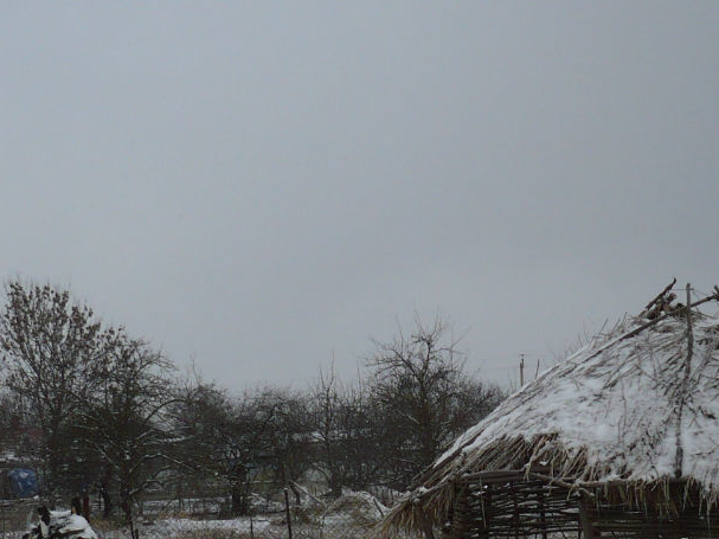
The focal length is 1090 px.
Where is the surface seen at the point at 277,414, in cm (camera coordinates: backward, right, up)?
(-3696, -275, -493)

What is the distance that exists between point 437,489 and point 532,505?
286 cm

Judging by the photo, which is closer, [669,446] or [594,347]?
[669,446]

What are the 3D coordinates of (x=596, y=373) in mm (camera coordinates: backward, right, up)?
(-9055, 1998, -881)

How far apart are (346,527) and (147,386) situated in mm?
6068

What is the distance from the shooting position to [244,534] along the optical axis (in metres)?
23.4

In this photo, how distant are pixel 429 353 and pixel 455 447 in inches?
617

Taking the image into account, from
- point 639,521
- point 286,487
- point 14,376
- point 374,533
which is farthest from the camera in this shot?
point 14,376

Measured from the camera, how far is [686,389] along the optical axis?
8.44 meters

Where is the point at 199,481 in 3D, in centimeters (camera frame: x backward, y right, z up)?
(-2959, -433, -579)

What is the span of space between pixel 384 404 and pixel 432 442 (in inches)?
234

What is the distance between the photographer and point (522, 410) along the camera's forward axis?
8.83 meters

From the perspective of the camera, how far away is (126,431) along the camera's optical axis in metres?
24.7

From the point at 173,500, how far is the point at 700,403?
27.7 meters

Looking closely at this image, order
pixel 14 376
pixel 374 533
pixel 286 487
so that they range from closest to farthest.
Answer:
pixel 374 533 → pixel 286 487 → pixel 14 376

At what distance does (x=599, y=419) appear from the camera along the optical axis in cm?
822

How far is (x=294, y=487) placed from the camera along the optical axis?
27011 mm

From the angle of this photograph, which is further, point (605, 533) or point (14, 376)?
point (14, 376)

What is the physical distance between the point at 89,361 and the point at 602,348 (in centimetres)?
2352

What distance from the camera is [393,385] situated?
27.5 meters

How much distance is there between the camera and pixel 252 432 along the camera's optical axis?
33.6 metres

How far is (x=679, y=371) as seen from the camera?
872 cm

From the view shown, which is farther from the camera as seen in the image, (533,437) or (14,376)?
(14,376)
